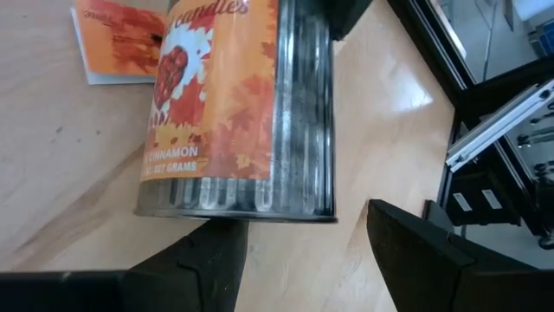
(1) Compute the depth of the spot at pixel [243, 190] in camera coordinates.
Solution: about 7.6 centimetres
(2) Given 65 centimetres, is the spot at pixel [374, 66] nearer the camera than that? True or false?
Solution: true
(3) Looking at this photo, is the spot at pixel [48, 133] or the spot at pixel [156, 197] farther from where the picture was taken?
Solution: the spot at pixel [48, 133]
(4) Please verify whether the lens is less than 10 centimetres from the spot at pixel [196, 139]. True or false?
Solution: true
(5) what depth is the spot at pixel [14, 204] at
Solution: about 10.3 centimetres
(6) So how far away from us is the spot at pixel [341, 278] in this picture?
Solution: about 18.8 centimetres
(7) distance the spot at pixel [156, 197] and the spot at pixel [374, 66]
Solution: about 28.1 centimetres
